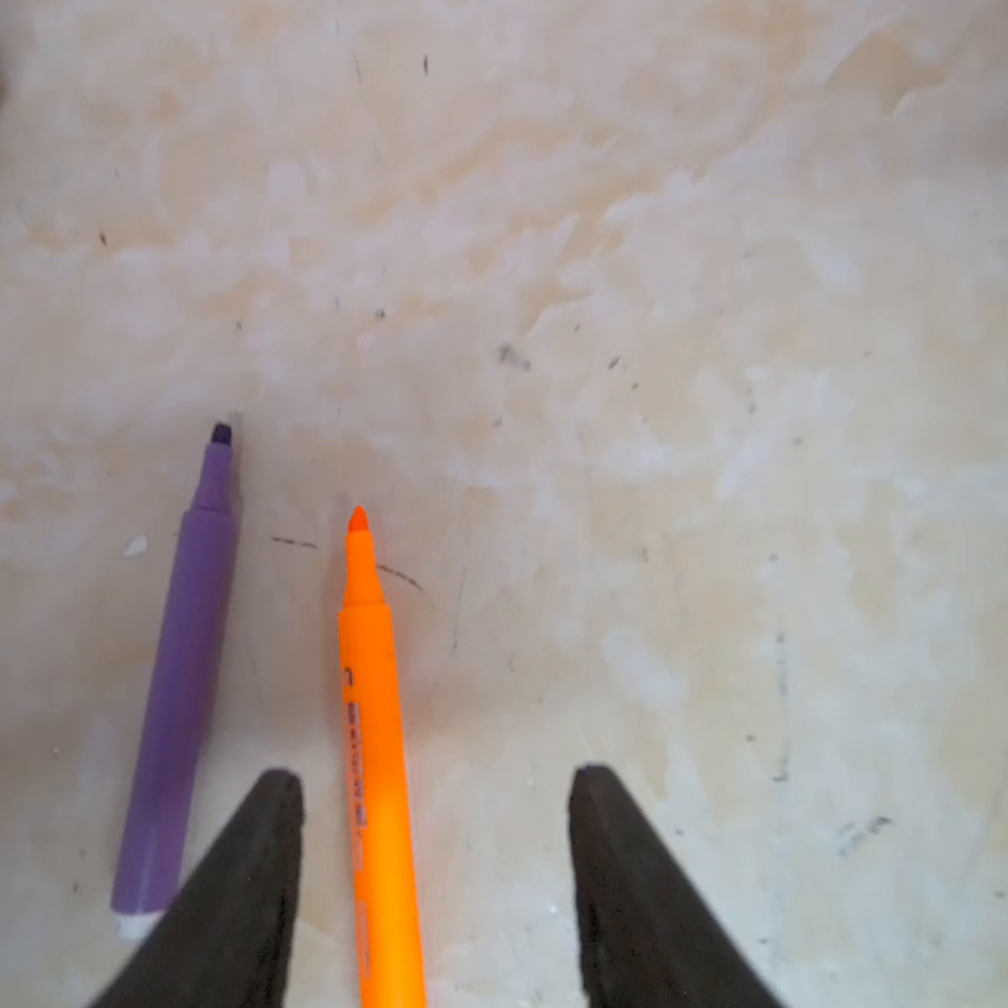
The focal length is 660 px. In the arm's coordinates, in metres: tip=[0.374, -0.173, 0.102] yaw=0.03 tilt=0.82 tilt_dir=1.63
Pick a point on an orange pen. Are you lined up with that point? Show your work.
Orange pen: pixel (371, 681)
Going straight down, the gripper lands at: (441, 751)
Gap right in the image ≈ -0.018 m
Gap up in the image ≈ 0.017 m
Image right, in the arm's axes = (cos(yaw), sin(yaw)) = (cos(0.03), sin(0.03)) = (1.000, 0.030)
Image up, in the arm's axes = (-sin(yaw), cos(yaw)) = (-0.030, 1.000)
Move = gap right × image right + gap up × image up = -0.018 × (1.000, 0.030) + 0.017 × (-0.030, 1.000) = (-0.019, 0.016) m
Target = tip + move = (0.374, -0.173) + (-0.019, 0.016) = (0.355, -0.157) m
Distance to move = √((-0.019)² + 0.016²) = 0.025 m
Lined up (within 0.02 m)? 0.025 ≥ 0.02, so no
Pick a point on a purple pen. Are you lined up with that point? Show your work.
Purple pen: pixel (207, 530)
Going straight down, the gripper lands at: (441, 751)
Gap right in the image ≈ -0.064 m
Gap up in the image ≈ 0.054 m
Image right, in the arm's axes = (cos(yaw), sin(yaw)) = (cos(0.03), sin(0.03)) = (1.000, 0.030)
Image up, in the arm's axes = (-sin(yaw), cos(yaw)) = (-0.030, 1.000)
Move = gap right × image right + gap up × image up = -0.064 × (1.000, 0.030) + 0.054 × (-0.030, 1.000) = (-0.066, 0.052) m
Target = tip + move = (0.374, -0.173) + (-0.066, 0.052) = (0.308, -0.121) m
Distance to move = √((-0.066)² + 0.052²) = 0.084 m
Lined up (within 0.02 m)? 0.084 ≥ 0.02, so no
